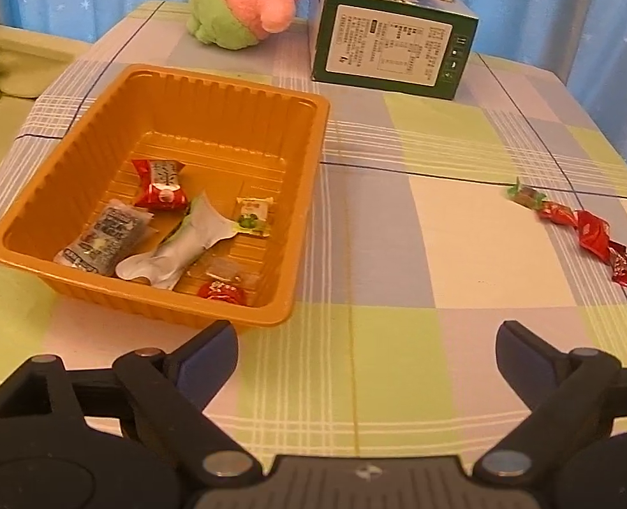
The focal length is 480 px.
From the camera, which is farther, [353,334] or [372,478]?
[353,334]

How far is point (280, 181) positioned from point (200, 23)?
1.082 feet

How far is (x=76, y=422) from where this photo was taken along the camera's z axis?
0.070m

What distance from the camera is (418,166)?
0.512 m

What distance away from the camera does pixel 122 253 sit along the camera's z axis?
13.85 inches

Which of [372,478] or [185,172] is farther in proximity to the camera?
[185,172]

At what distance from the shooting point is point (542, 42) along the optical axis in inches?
31.98

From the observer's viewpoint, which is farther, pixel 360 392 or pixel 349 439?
pixel 360 392

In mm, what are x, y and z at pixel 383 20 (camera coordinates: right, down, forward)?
(83, -296, 545)

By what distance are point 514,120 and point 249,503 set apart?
685mm

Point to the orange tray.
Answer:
(278, 218)

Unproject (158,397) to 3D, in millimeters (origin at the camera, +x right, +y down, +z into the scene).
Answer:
(-29, 27, 82)

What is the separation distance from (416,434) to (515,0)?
0.885 meters

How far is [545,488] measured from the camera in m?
0.055

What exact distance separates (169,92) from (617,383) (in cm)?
47.1

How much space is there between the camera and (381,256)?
0.414m

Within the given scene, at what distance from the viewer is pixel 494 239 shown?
44.9cm

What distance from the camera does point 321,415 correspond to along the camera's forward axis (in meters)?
0.308
